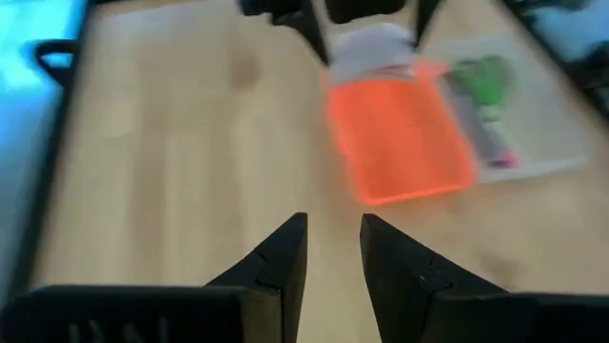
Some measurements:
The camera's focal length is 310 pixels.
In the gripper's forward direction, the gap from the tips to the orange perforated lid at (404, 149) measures 28.4 cm.
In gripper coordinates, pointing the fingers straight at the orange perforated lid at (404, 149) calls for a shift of 11.3 cm right and 4.8 cm down.
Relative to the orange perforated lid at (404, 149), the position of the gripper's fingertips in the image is lower.
